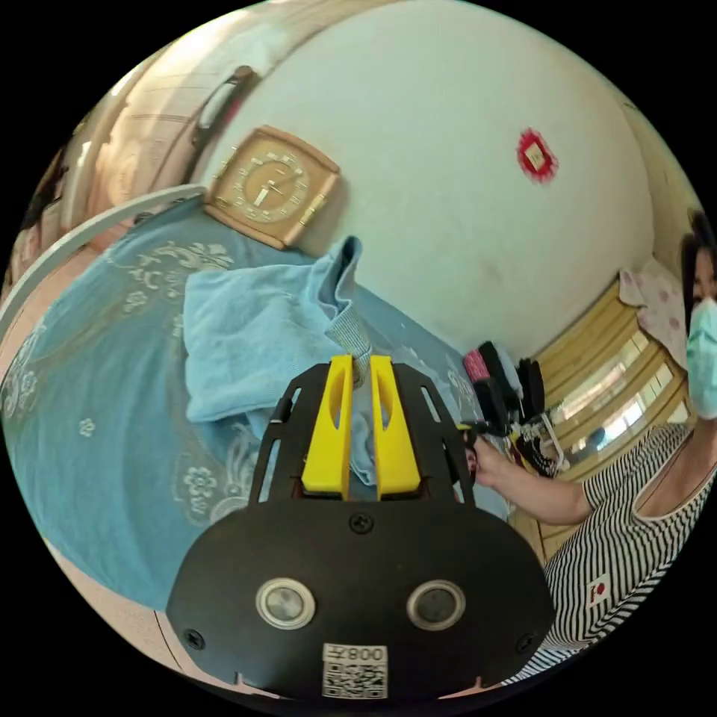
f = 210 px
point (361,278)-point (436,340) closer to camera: Point (361,278).
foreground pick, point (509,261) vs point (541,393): Point (509,261).
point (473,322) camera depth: 133.0 centimetres.
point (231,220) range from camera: 59.2 centimetres.
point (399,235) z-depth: 86.6 centimetres.
